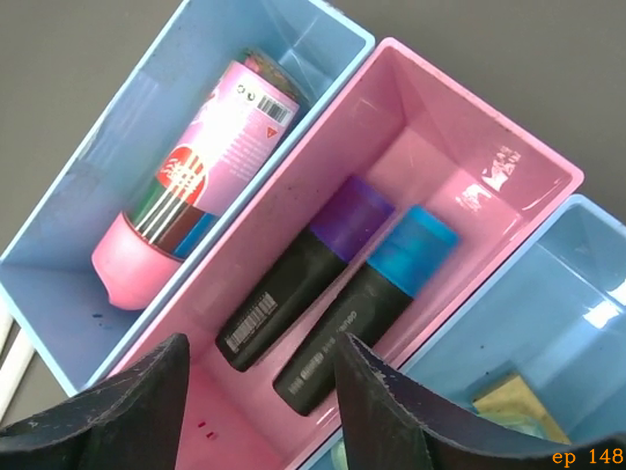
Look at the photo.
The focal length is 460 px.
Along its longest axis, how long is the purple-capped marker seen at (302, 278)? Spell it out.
Eleven centimetres.
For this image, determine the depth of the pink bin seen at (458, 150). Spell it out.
Eighteen centimetres.
